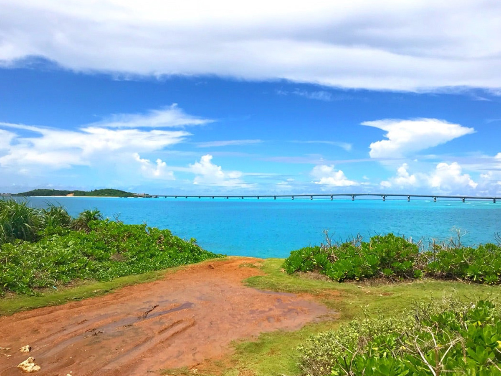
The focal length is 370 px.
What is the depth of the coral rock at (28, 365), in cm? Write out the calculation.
Opposite edges: (18, 368), (34, 357)
Real span ≈ 26.2 cm
Span in the image = √((34 - 18)² + (368 - 357)²) = 19 px
Distance from the camera = focal length · real span / span in the image = 370 · 26.2 / 19 = 510.2 cm
